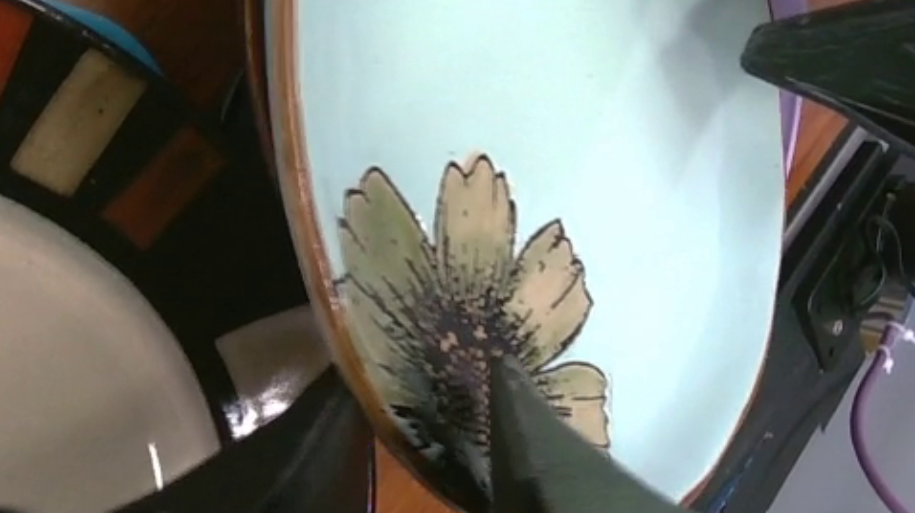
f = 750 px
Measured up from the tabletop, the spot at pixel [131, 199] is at 4.8 cm.
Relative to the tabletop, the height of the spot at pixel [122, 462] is 4.4 cm.
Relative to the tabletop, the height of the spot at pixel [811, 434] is 0.0 cm.
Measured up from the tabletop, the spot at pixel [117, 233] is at 4.6 cm.
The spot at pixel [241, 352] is 4.9 cm above the tabletop.
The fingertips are 8.6 cm off the tabletop.
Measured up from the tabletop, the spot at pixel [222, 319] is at 4.8 cm.
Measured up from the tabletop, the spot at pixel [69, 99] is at 5.0 cm.
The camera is 19.8 cm above the tabletop.
